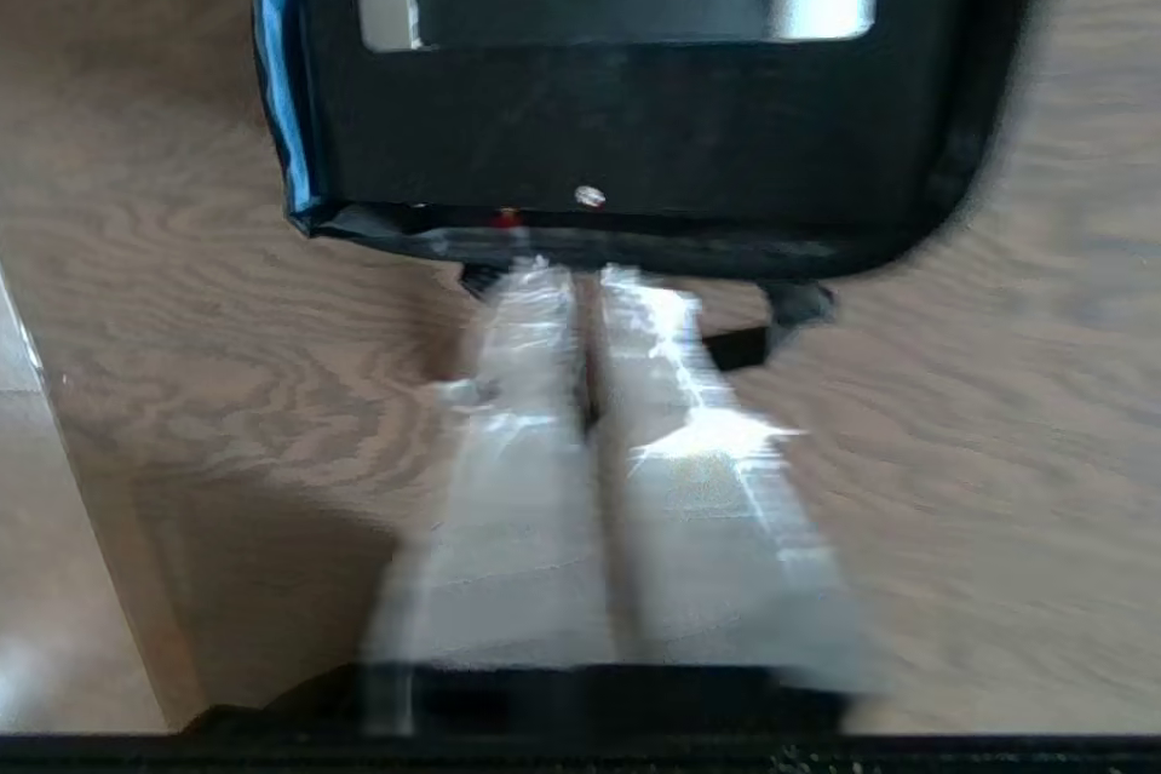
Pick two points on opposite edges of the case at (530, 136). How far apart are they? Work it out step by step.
True size ≈ 28.8 cm
Edges: (272, 136), (995, 136)
Size in pixels = 995 - 272 = 723 px
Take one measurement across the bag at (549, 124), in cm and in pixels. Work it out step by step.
True size ≈ 28.9 cm
Edges: (269, 124), (996, 124)
Size in pixels = 996 - 269 = 727 px
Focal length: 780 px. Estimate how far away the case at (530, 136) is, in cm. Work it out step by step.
Distance from the camera = focal length * true size / size in pixels = 780 * 28.8 / 723 = 31.1 cm
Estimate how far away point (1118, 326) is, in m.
0.421
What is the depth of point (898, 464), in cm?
48.7
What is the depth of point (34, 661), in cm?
86.8
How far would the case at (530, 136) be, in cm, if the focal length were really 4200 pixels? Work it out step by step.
Distance from the camera = focal length * true size / size in pixels = 4200 * 28.8 / 723 = 167.3 cm
